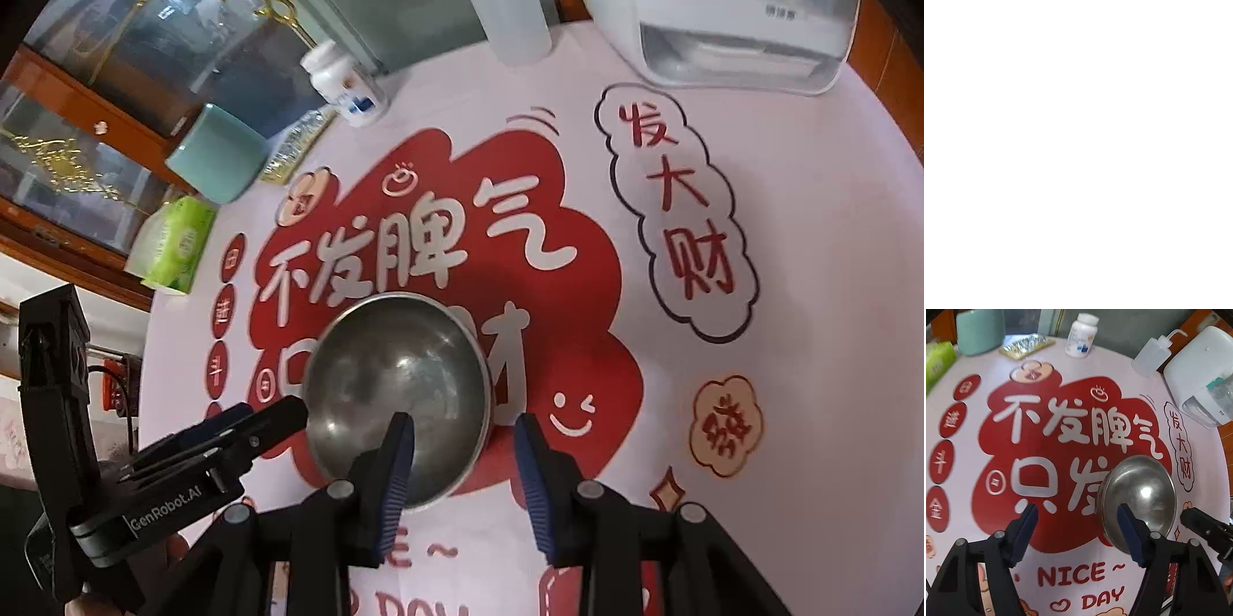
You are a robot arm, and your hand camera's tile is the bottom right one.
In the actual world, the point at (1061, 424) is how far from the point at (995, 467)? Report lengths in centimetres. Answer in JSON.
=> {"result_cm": 11}
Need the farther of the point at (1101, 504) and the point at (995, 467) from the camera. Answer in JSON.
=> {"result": "point at (995, 467)"}
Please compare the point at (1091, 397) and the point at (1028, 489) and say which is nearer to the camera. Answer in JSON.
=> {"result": "point at (1028, 489)"}
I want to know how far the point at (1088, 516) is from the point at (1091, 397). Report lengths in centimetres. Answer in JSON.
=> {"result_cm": 19}
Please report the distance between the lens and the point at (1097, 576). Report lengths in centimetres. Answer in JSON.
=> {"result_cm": 16}
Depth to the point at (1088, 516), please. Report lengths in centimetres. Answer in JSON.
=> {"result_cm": 18}
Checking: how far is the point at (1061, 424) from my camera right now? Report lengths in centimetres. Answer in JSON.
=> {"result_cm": 20}
